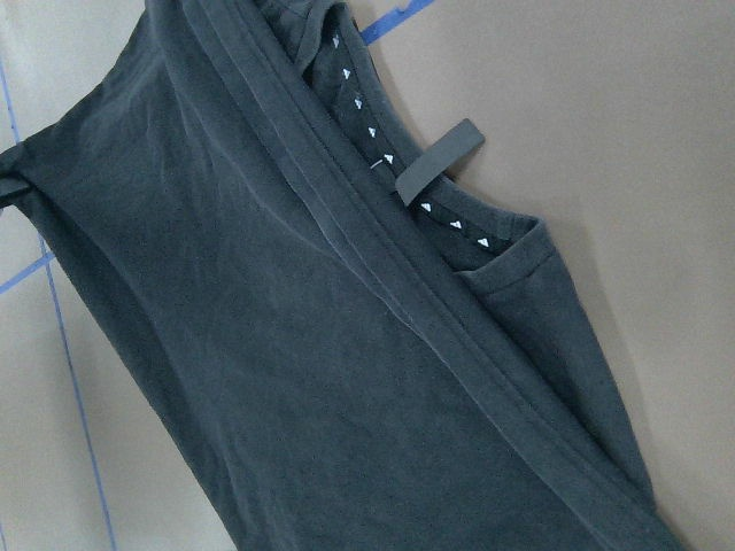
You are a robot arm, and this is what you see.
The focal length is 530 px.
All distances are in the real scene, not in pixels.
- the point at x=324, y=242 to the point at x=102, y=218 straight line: 10.1 inches.
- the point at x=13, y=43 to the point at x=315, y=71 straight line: 18.8 inches.
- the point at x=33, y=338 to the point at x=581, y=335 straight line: 25.7 inches.
